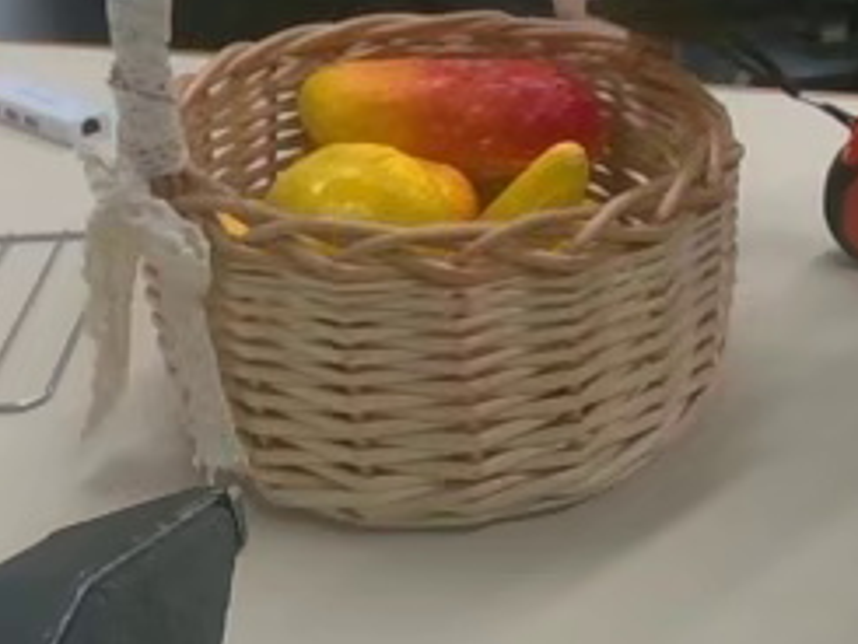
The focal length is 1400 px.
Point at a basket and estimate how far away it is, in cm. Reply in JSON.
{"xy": [436, 372], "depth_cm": 39.0}
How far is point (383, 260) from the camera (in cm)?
36.9
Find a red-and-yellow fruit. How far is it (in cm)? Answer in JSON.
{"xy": [481, 117], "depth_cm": 48.9}
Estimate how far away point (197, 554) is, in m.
0.093
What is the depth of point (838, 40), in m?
0.457
